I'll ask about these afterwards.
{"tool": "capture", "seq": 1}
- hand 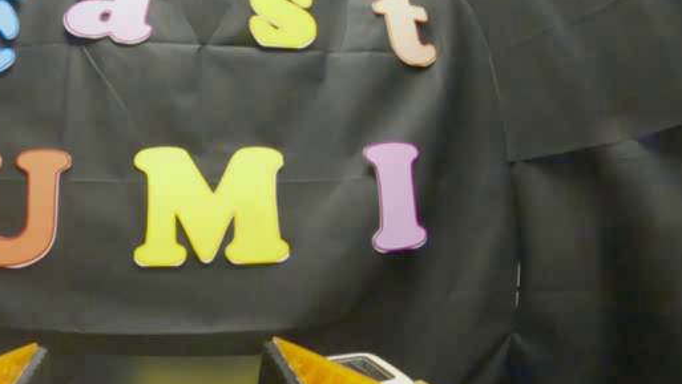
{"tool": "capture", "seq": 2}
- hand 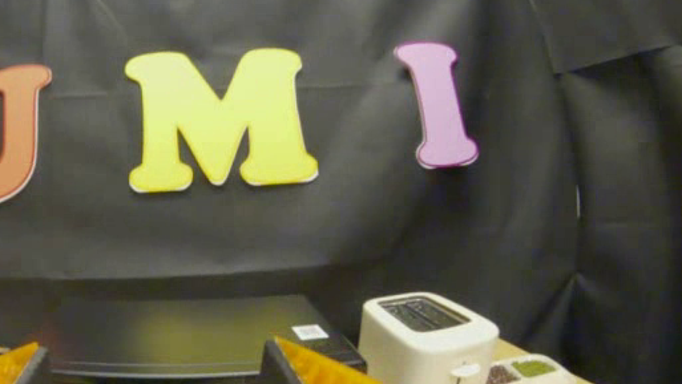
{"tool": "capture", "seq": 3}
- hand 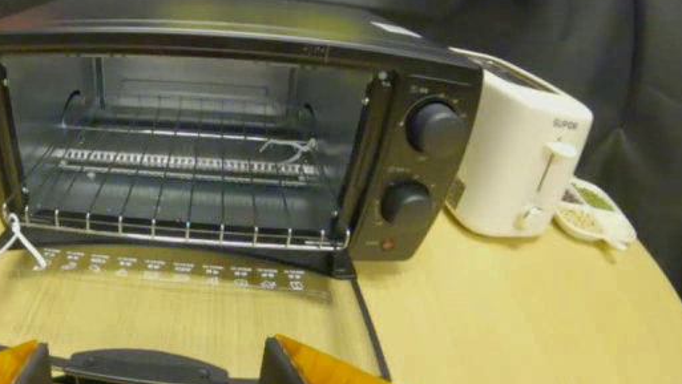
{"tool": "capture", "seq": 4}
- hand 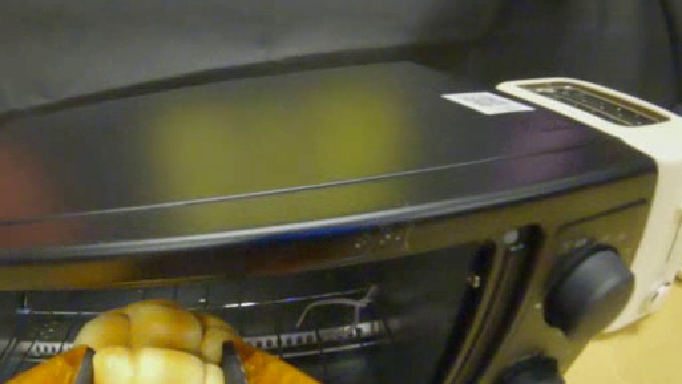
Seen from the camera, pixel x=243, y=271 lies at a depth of 10 cm.
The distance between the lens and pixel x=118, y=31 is 40 cm.
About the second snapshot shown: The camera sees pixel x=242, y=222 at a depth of 73 cm.
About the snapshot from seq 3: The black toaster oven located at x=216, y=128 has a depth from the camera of 44 cm.
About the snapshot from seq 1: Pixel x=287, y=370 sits 13 cm from the camera.
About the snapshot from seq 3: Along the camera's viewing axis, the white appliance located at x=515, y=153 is 38 cm out.
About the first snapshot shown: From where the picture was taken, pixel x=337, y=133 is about 108 cm away.
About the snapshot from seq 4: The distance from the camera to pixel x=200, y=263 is 9 cm.
